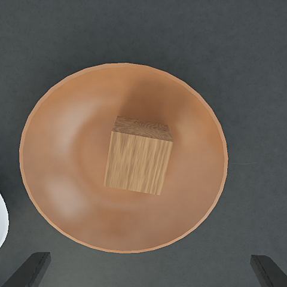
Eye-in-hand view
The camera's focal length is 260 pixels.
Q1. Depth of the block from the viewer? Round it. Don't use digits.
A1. Twenty-one centimetres

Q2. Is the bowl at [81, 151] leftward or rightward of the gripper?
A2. Left

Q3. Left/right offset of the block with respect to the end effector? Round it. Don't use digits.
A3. Left: one centimetre

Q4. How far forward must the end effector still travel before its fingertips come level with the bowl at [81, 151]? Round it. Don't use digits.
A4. Sixteen centimetres

